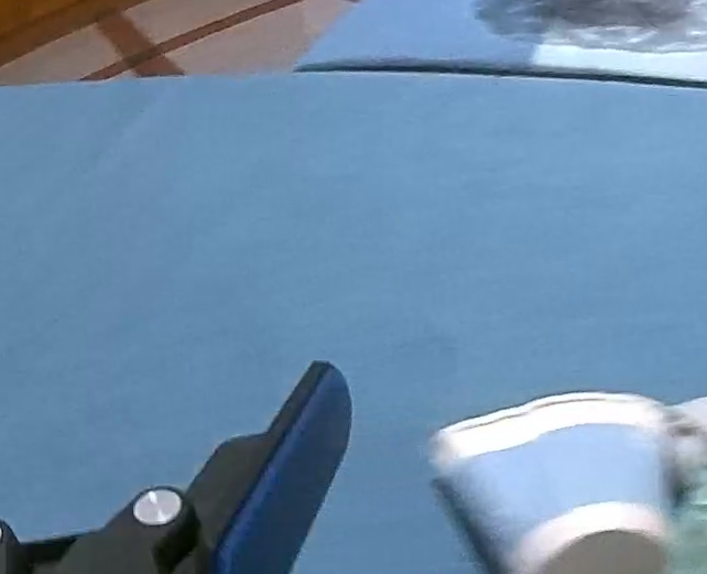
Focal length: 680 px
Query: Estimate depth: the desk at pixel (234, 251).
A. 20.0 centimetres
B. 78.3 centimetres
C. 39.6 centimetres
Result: C
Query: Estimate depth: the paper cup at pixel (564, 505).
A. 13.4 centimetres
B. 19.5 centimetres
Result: B
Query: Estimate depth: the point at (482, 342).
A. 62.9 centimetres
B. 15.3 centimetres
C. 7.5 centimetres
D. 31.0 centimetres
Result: D
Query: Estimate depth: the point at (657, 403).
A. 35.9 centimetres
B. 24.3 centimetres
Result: B
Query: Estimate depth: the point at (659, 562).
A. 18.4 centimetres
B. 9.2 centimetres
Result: A
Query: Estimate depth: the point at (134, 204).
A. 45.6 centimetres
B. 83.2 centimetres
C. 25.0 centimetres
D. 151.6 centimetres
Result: A
